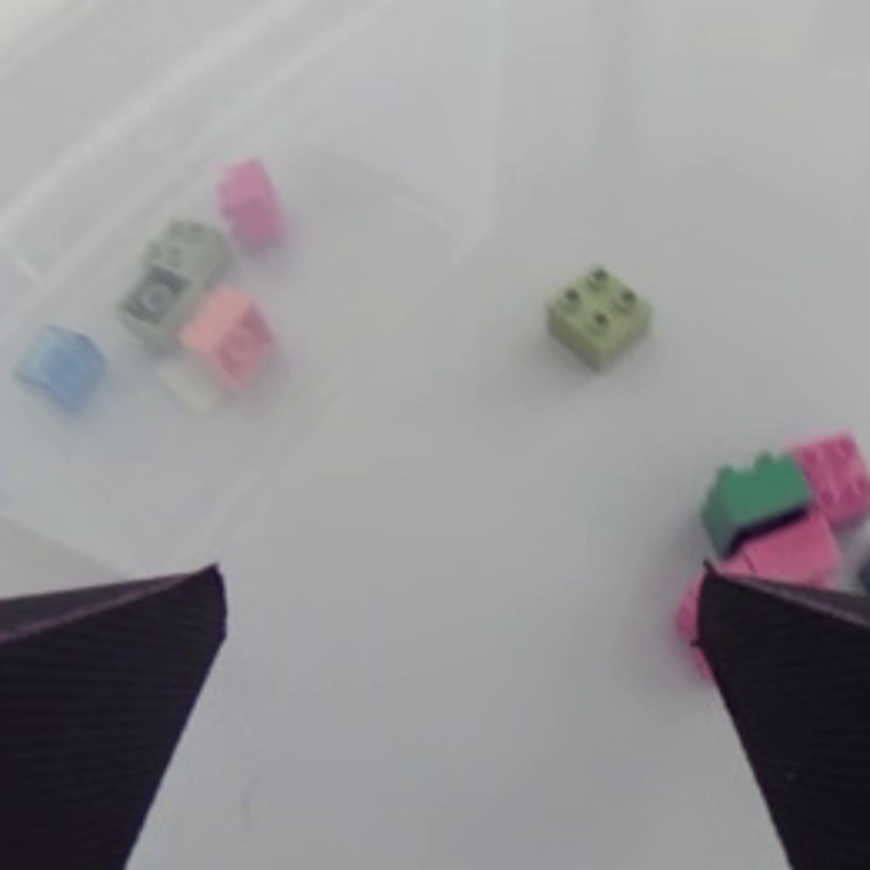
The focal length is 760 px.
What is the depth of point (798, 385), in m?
0.294
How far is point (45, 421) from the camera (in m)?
0.179
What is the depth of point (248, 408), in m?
0.299
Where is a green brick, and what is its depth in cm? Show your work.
Location: (598, 311)
Edge pixels: (567, 285), (628, 347)
Span in pixels = √((628 − 567)² + (347 − 285)²) = 87 px
Actual span ≈ 3.5 cm
Depth = focal length × actual span ÷ span in pixels = 760 × 3.5 ÷ 87 = 30.6 cm
